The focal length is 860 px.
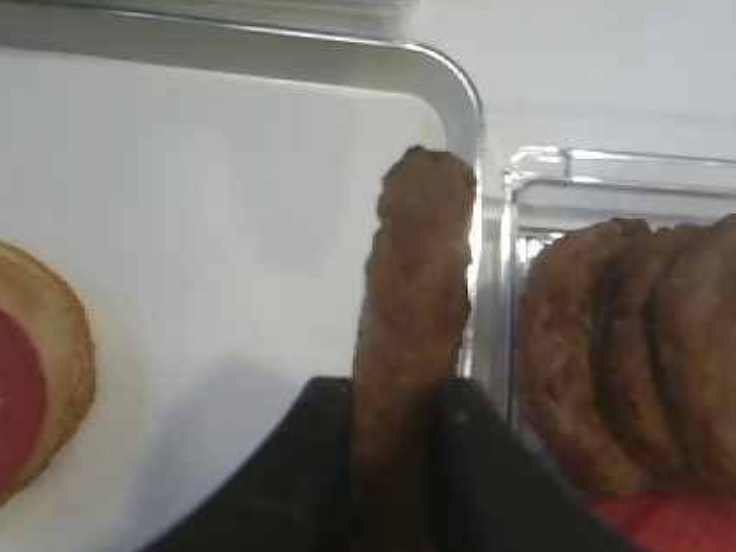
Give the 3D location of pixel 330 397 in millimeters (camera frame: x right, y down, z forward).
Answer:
(-5, 15, 109)

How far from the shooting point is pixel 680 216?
0.325 metres

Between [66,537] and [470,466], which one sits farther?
[66,537]

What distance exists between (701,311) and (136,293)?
0.628 ft

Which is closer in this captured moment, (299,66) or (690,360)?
(690,360)

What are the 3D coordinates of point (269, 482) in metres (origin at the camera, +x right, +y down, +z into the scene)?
(-0.010, 0.021, 0.087)

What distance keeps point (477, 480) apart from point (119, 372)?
0.794 ft

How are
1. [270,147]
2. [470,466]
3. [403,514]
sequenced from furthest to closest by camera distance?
[270,147] → [403,514] → [470,466]

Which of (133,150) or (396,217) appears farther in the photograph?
(133,150)

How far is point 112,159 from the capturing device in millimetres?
320

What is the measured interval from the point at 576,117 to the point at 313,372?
14.0cm

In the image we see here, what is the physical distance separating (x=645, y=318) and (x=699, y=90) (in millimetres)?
124

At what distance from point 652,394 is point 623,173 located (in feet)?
0.339

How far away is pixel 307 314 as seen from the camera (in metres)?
0.314

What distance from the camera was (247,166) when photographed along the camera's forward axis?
322mm

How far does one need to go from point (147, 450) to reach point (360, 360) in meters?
0.211

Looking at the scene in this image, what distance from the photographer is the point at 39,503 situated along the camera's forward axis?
0.986ft

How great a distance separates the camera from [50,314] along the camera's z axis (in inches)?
11.46

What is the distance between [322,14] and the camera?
301 mm

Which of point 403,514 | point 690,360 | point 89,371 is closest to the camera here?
point 403,514

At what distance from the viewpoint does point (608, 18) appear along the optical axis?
0.336 m

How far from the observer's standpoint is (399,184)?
0.393 feet

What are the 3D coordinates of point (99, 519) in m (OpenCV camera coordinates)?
(-0.091, 0.083, 0.300)
